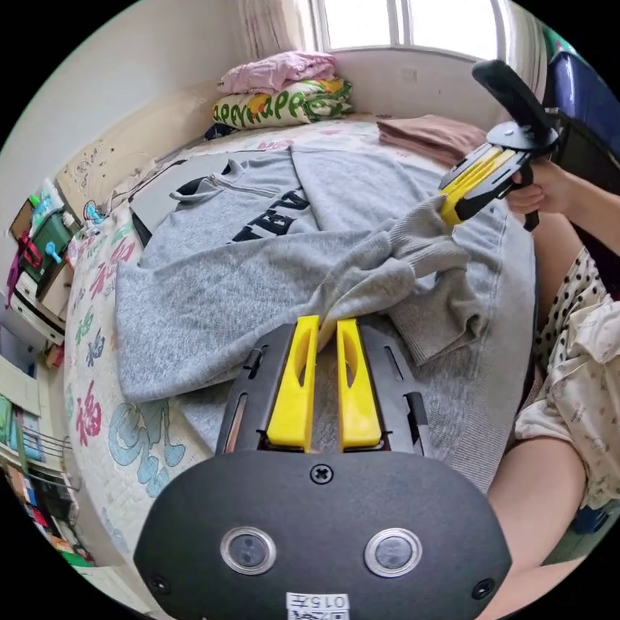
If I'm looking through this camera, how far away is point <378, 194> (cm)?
29.3 cm

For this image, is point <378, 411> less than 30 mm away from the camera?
no

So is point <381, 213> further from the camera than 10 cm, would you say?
yes

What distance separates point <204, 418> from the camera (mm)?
169 mm

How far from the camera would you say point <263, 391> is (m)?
0.075 m

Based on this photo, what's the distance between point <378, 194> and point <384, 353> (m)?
0.302 m

